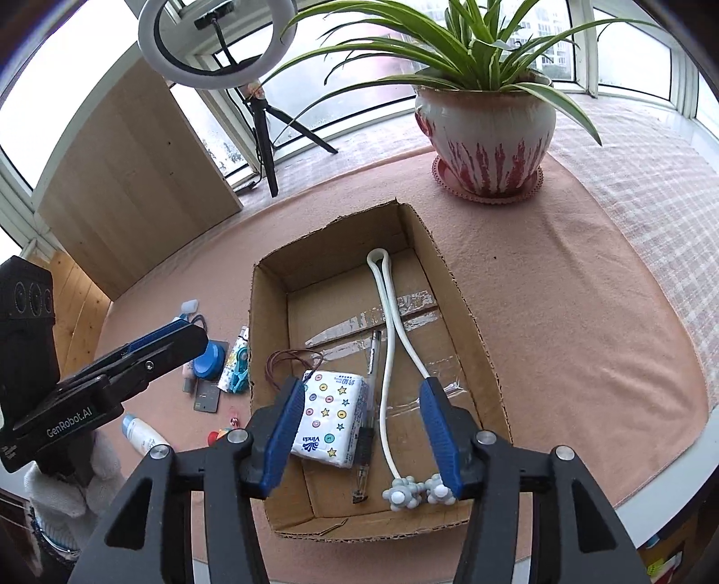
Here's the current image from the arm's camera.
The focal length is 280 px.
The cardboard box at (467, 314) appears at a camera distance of 18 cm.
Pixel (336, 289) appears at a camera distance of 29 cm.
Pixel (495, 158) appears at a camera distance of 22 cm.
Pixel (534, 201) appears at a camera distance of 27 cm.
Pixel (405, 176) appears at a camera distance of 36 cm.
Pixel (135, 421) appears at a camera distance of 29 cm.
